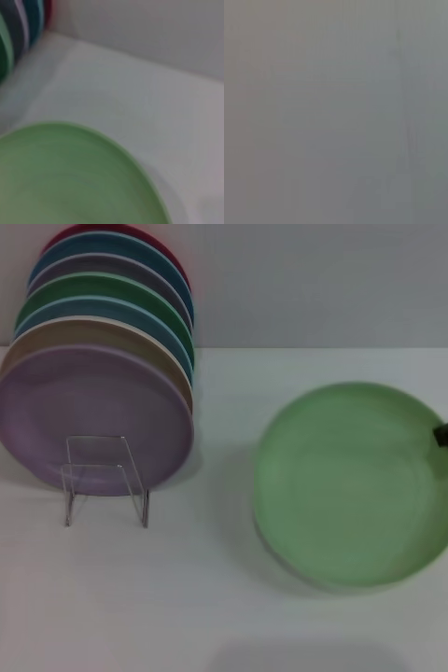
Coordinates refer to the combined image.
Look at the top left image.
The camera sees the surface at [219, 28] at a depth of 0.34 m.
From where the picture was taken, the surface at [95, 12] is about 0.38 m away.
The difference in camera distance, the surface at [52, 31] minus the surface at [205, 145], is 0.11 m.
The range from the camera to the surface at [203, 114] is 0.35 m.
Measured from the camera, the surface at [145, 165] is 0.32 m away.
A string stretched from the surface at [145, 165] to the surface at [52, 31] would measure 0.25 m.
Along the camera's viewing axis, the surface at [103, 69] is 0.39 m out.
